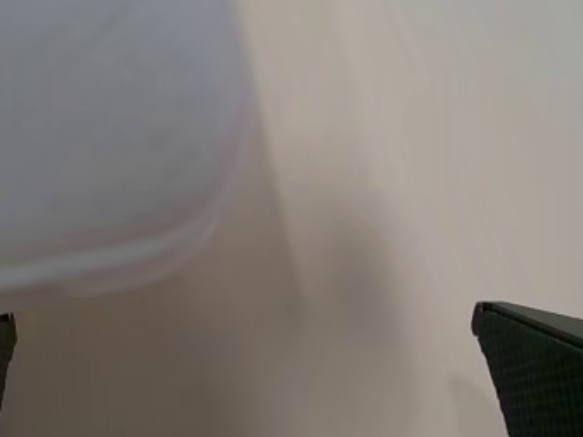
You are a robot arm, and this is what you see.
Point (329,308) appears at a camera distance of 5.1 inches.
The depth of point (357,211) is 5.6 inches.
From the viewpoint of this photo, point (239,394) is 4.5 inches away.
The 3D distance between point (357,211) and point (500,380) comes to 2.0 inches.
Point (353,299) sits 5.3 inches from the camera.
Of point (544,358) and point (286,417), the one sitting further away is point (286,417).
